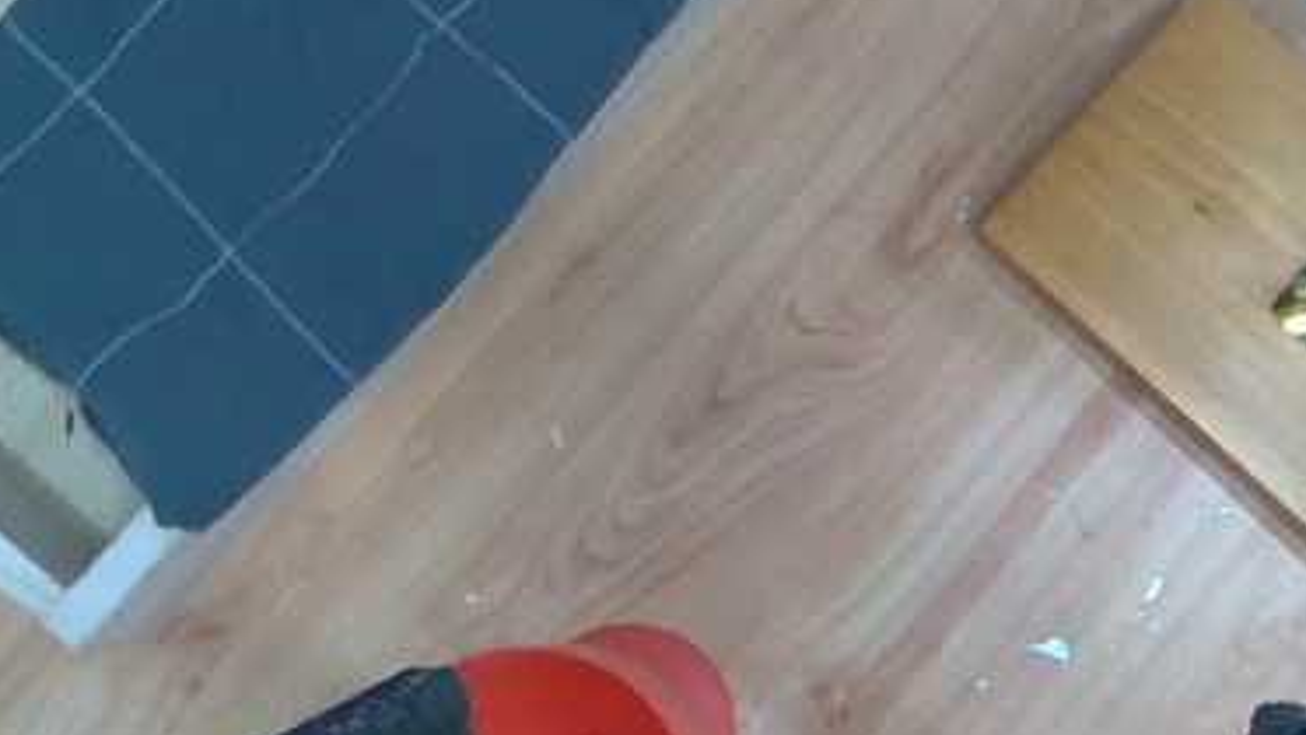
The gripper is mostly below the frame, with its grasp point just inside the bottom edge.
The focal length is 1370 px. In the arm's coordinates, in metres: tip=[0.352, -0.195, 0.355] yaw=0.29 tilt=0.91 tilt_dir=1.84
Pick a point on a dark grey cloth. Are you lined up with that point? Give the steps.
Dark grey cloth: at (313, 50)
Spot straight below the gripper: (838, 630)
Offset right in the picture ≈ -0.172 m
Offset up in the picture ≈ 0.184 m
Picture right, in the arm's axes = (cos(yaw), sin(yaw)) = (cos(0.29), sin(0.29)) = (0.958, 0.286)
Picture up, in the arm's axes = (-sin(yaw), cos(yaw)) = (-0.286, 0.958)
Move = offset right × picture right + offset up × picture up = -0.172 × (0.958, 0.286) + 0.184 × (-0.286, 0.958) = (-0.217, 0.127) m
Target = tip + move = (0.352, -0.195) + (-0.217, 0.127) = (0.135, -0.068) m
Length of the move = √((-0.217)² + 0.127²) = 0.251 m
Lined up (within 0.02 m)? 0.251 ≥ 0.02, so no
